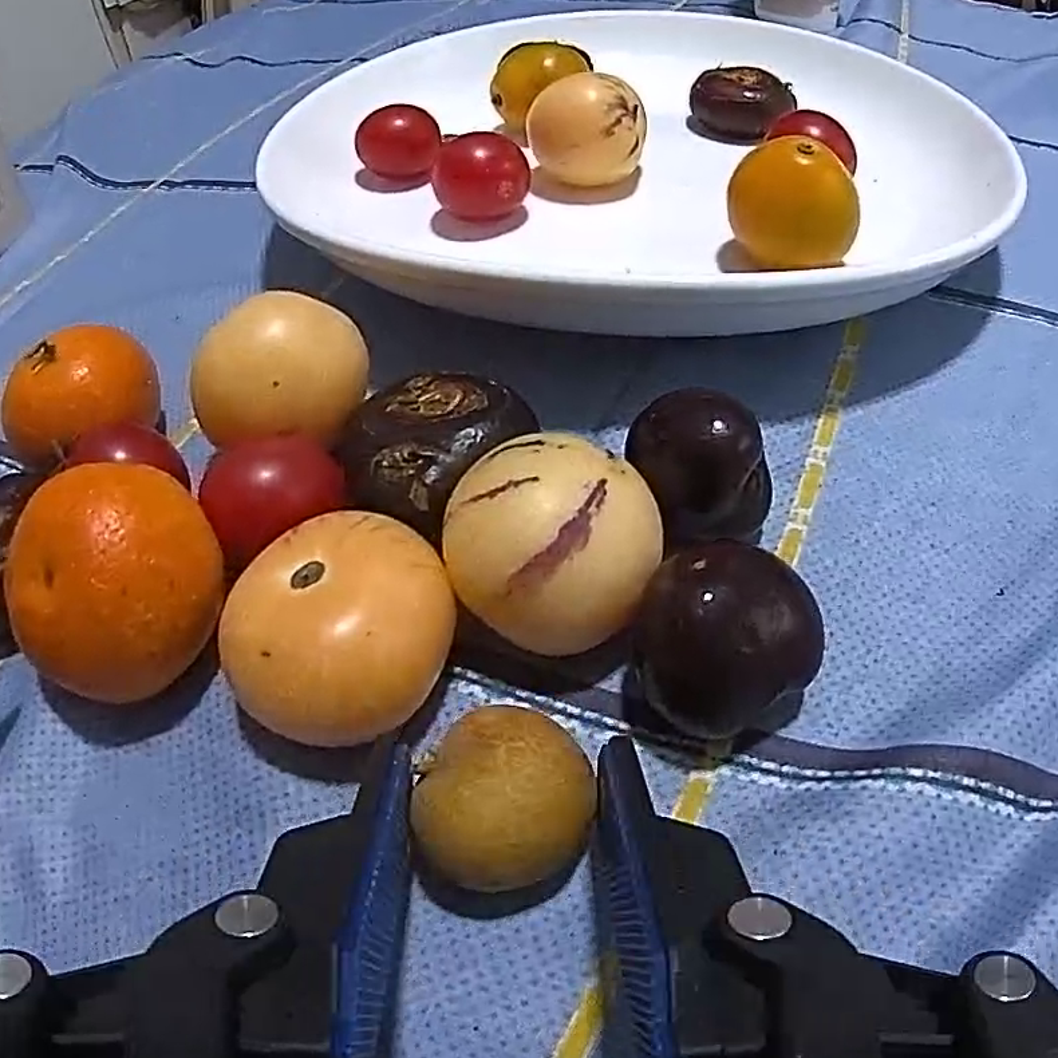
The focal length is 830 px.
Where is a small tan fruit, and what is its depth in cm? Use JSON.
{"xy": [502, 808], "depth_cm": 11.3}
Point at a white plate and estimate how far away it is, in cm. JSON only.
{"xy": [636, 299], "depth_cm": 16.9}
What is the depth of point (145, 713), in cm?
15.7
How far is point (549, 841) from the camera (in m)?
0.114
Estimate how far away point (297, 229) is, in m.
0.200
